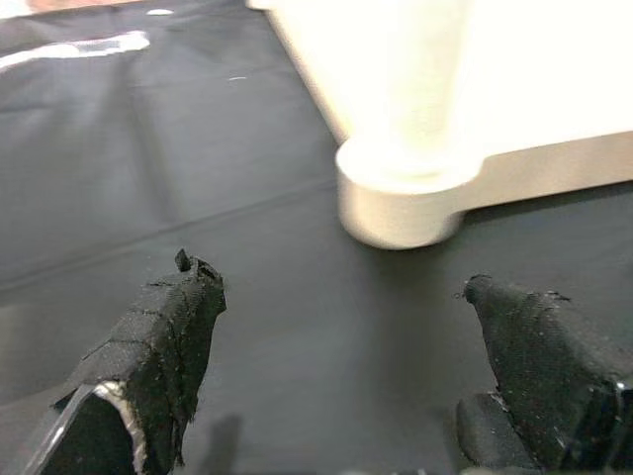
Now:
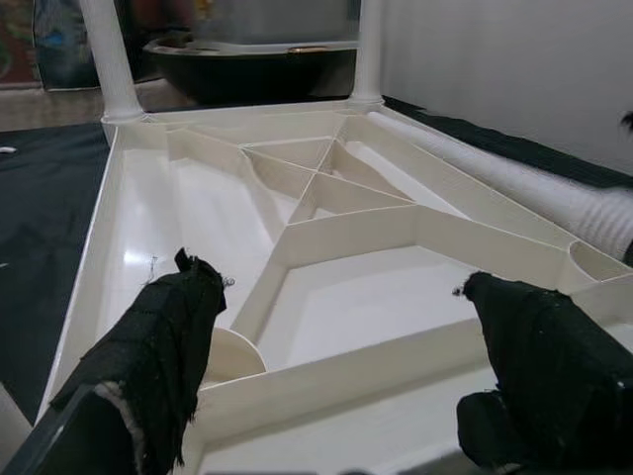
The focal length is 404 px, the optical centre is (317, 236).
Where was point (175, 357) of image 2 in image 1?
on the gripper
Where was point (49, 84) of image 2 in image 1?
out of view
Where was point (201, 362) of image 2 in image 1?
on the gripper
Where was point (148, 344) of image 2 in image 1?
on the gripper
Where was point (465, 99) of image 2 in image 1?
out of view
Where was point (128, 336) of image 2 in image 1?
on the gripper
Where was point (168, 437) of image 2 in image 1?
on the gripper
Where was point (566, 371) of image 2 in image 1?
on the gripper
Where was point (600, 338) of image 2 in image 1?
on the gripper
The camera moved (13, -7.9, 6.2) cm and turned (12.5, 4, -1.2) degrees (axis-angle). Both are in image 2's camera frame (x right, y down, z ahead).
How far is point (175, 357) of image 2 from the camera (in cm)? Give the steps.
Same point in image 1: it moves with the camera, so can't triangulate
Depth ≈ 7.4 cm
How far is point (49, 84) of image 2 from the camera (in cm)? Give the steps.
Same point in image 1: out of view, so can't triangulate
Depth ≈ 76.4 cm
